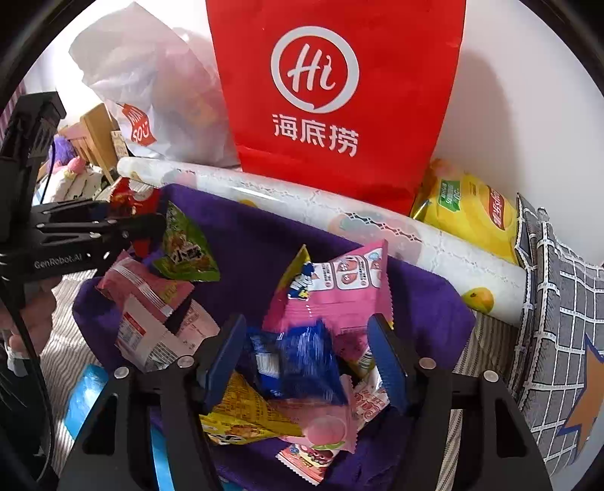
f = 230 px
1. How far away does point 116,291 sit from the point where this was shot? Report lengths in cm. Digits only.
15.2
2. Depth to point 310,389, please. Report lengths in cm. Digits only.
11.9
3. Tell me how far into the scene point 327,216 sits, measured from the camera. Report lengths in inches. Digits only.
7.9
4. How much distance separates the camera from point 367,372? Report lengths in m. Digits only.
0.139
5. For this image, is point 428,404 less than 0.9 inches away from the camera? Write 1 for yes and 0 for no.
0
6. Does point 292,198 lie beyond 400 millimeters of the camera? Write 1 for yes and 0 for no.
0
